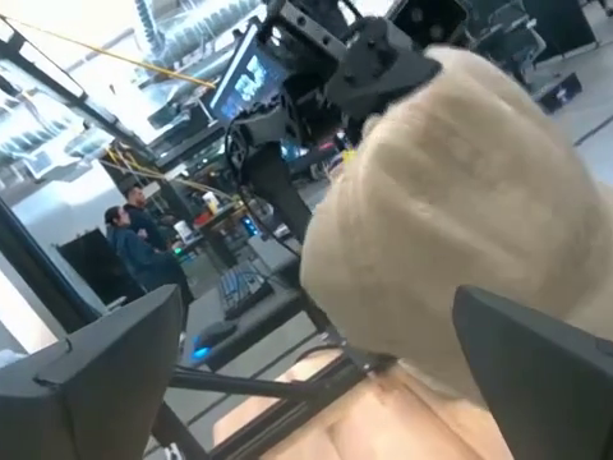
The spot at pixel (277,122) sits fifty-three centimetres from the camera.
The camera depth at the spot at pixel (413,84) is twenty-one centimetres.
The distance from the camera to the spot at pixel (506,431) comes out to nine centimetres.
Between the spot at pixel (257,129) and the spot at pixel (597,81), the object deeper in the scene is the spot at pixel (597,81).
Weighing the spot at pixel (116,395) against the spot at pixel (369,419) for camera distance, the nearer is the spot at pixel (116,395).
distance from the spot at pixel (277,122) to the spot at pixel (506,431) is roughly forty-nine centimetres
